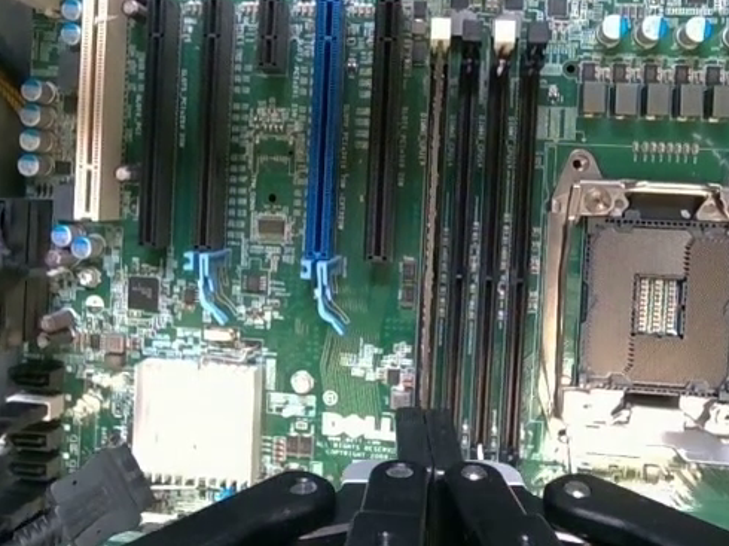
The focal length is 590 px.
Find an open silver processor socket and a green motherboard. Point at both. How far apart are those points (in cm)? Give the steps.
Open silver processor socket: pixel (661, 304), depth ≈ 19.9 cm
Green motherboard: pixel (273, 214), depth ≈ 21.3 cm
Difference in the image plane ≈ 13.8 cm
Depth difference = 21.3 - 19.9 = 1.4 cm
Total distance = sqrt(difference in the image plane^2 + depth difference^2) = sqrt(13.8^2 + 1.4^2) = 13.9 cm
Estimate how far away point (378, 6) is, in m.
0.197
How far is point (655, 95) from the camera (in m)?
0.193
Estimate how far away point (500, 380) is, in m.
0.203
